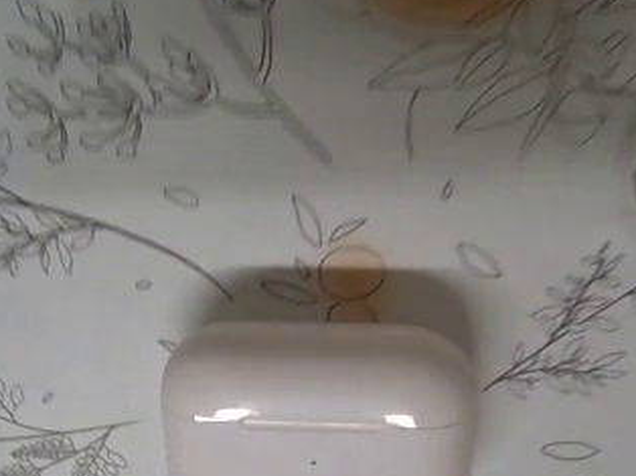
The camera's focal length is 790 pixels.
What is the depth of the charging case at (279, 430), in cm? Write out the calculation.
True size ≈ 5.7 cm
Edges: (164, 428), (473, 434)
Size in the image = √((473 - 164)² + (434 - 428)²) = 309 px
Distance = focal length · true size / size in the image = 790 · 5.7 / 309 = 14.6 cm
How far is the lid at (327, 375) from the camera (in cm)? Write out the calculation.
True size ≈ 5.6 cm
Edges: (165, 375), (472, 375)
Size in the image = 472 - 165 = 307 px
Distance = focal length · true size / size in the image = 790 · 5.6 / 307 = 14.4 cm
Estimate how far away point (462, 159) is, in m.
0.144
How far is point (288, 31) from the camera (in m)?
0.139
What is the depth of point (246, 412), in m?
0.143
